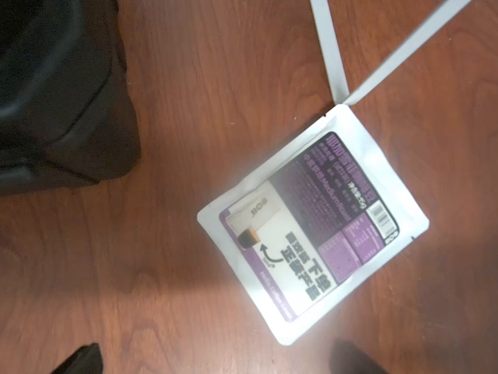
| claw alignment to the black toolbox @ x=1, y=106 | Left by 47 millimetres, then up by 83 millimetres. |
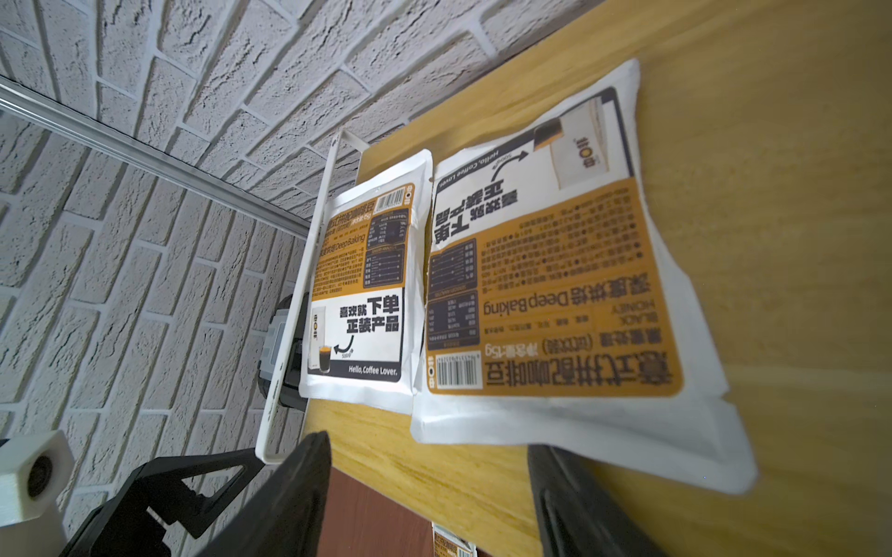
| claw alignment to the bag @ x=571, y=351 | Right by 41 millimetres, then up by 27 millimetres. |
